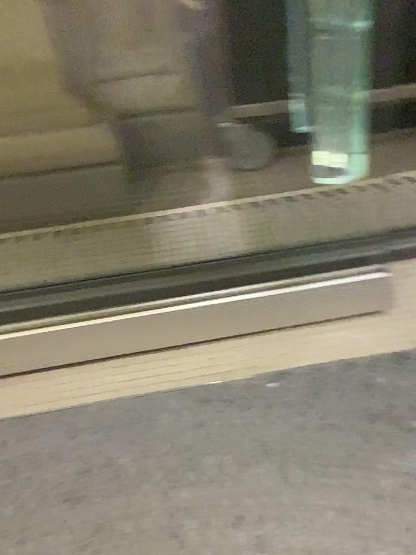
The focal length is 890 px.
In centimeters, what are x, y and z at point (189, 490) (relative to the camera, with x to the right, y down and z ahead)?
(-3, 38, 157)

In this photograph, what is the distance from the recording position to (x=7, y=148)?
2.13 metres

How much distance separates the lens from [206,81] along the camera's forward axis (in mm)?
2246

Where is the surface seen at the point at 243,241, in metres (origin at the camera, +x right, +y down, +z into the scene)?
(0.09, -0.08, 2.11)

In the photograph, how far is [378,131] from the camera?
2339 millimetres

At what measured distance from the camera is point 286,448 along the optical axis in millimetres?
1615

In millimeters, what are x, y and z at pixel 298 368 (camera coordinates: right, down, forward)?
(180, 179, 1755)

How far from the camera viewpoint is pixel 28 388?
5.88 feet

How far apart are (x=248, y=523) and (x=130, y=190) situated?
0.98 meters

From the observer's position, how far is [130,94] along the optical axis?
85.6 inches

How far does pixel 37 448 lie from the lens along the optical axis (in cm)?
168

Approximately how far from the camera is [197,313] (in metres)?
1.79

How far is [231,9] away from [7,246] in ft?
2.56

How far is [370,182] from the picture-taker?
222cm
